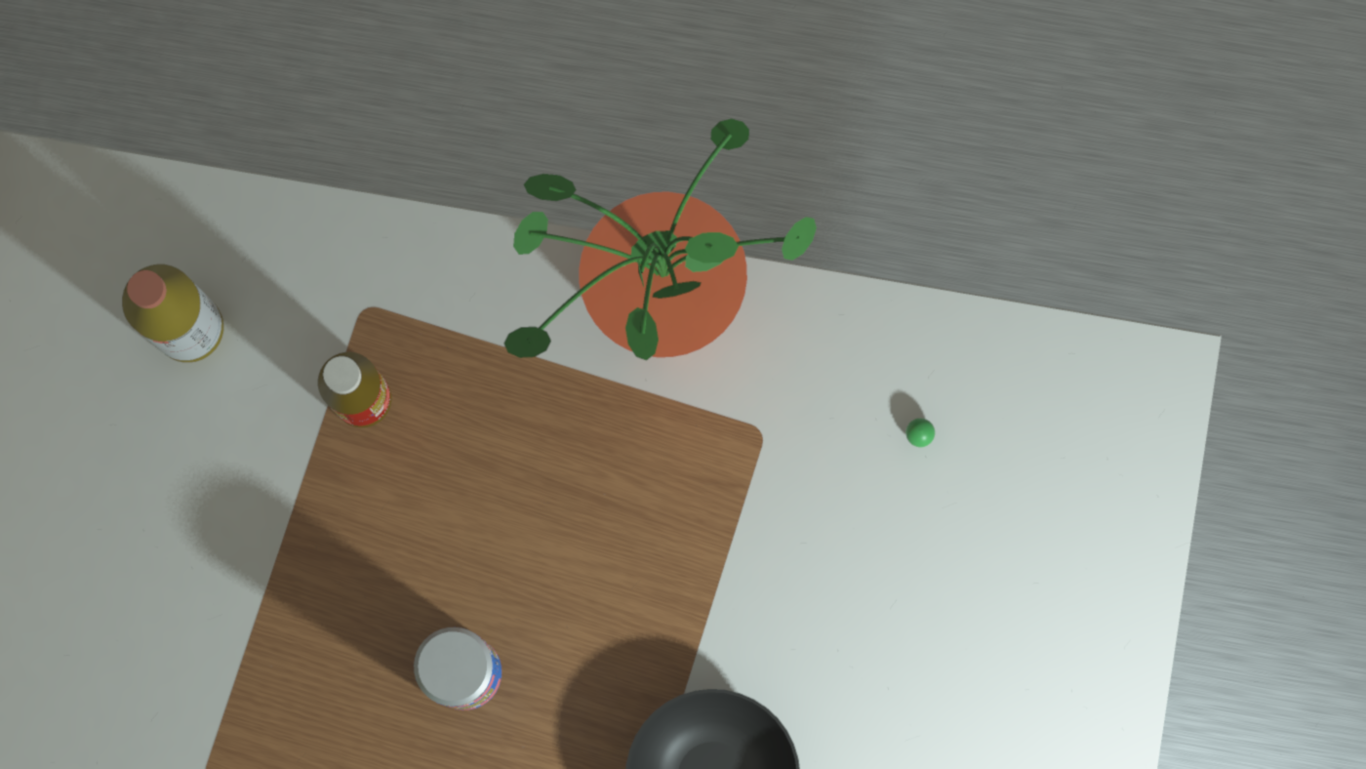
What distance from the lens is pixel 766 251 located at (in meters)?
3.375

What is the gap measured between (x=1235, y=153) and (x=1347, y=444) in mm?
362

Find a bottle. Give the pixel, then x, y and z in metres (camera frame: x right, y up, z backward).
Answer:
(173, 313), at (-0.429, 0.060, -2.442)

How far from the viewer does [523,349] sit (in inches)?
85.98

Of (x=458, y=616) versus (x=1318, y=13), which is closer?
(x=458, y=616)

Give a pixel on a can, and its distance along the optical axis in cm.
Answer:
[458,668], 243.8 cm

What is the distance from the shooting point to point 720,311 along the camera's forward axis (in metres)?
2.472

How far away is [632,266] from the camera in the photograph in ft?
8.130

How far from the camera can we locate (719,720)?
2539mm

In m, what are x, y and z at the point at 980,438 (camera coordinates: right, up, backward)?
(0.265, -0.048, -2.585)

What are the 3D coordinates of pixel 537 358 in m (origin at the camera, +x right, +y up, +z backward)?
(-0.131, 0.023, -2.598)

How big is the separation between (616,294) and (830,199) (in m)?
0.947

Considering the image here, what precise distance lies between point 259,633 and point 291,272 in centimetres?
32.5

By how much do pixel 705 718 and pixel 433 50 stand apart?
115.5cm

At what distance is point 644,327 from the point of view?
2175 mm

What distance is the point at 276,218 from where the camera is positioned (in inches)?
103.10

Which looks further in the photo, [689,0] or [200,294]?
[689,0]

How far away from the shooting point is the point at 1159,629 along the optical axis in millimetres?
2560

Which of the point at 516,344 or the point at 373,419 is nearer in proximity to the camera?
the point at 516,344
